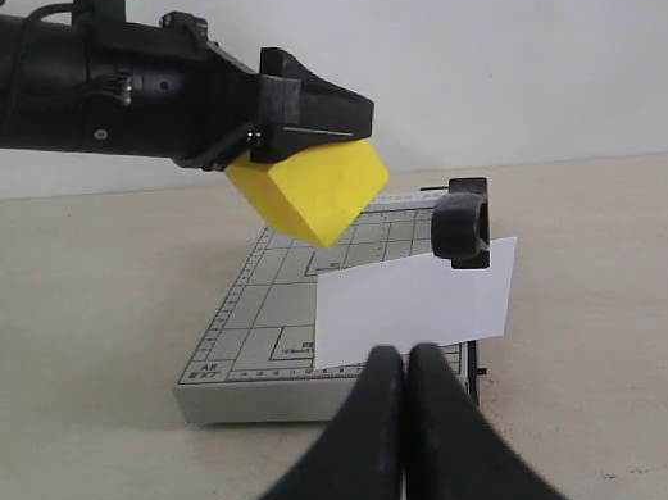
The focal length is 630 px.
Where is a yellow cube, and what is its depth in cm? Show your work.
Pixel: (309, 195)
Edges: (252, 204), (379, 189)
Size in pixels = √((379 − 252)² + (204 − 189)²) = 128 px
Real size ≈ 6.8 cm
Distance = focal length × real size / size in pixels = 630 × 6.8 / 128 = 33.5 cm
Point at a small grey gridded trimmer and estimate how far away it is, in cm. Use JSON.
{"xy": [249, 372], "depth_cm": 38.6}
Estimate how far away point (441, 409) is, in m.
0.09
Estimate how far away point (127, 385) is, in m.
0.45
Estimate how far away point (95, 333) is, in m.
0.51
